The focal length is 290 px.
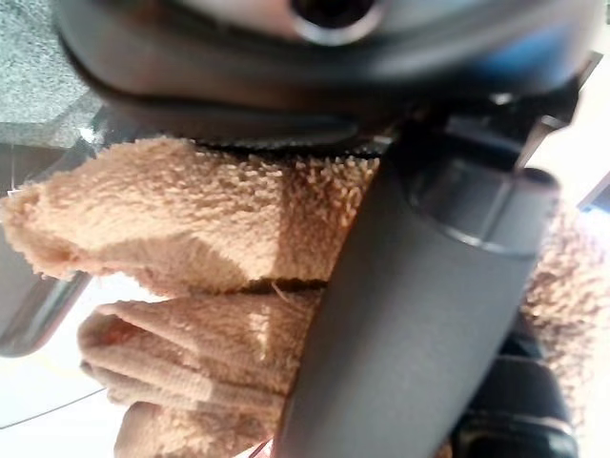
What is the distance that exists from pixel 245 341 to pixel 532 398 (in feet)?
0.213

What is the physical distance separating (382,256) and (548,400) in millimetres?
50

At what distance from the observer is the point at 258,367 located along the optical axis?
0.072 m

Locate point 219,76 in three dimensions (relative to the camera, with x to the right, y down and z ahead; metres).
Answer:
(-0.017, -0.029, 0.051)

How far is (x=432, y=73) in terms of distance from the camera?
4.6 cm

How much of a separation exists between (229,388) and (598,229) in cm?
9.7

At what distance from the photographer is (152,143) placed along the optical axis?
72 mm

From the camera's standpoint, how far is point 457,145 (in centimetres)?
4.9

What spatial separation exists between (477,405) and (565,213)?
48 mm

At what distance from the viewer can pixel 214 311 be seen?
0.074m

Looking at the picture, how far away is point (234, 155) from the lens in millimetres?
70

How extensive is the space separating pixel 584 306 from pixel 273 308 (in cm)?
7.3

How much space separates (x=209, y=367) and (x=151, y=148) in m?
0.056

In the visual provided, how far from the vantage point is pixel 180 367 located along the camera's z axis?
0.239 feet

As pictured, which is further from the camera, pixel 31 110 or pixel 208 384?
pixel 31 110

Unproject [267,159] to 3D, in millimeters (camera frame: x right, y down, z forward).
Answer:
(-12, -20, 70)

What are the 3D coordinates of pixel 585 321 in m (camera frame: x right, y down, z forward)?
(0.062, 0.019, 0.067)

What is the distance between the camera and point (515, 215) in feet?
0.157

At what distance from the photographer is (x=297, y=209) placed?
2.75 inches

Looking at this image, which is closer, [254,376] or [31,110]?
[254,376]
